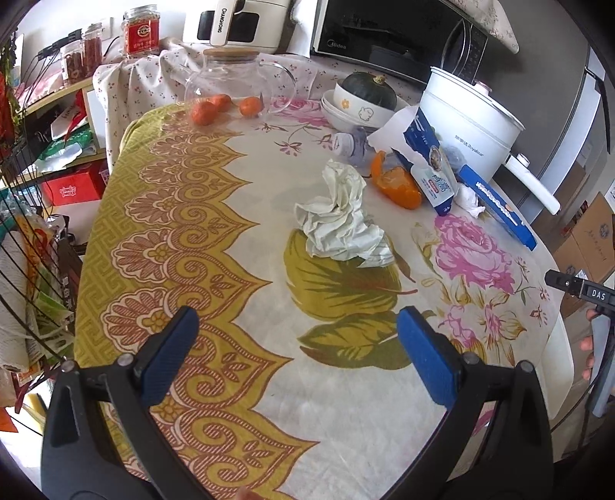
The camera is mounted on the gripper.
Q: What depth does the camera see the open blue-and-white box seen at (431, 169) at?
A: 9.1 in.
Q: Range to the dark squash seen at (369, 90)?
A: 11.9 in.
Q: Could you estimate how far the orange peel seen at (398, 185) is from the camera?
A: 10.1 in.
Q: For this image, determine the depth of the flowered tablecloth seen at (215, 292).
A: 6.3 in.
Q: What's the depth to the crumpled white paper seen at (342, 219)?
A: 7.0 in.
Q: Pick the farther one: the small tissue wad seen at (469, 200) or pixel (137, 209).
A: The small tissue wad seen at (469, 200).
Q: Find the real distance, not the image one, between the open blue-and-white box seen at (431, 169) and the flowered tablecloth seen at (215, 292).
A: 10.0 in.
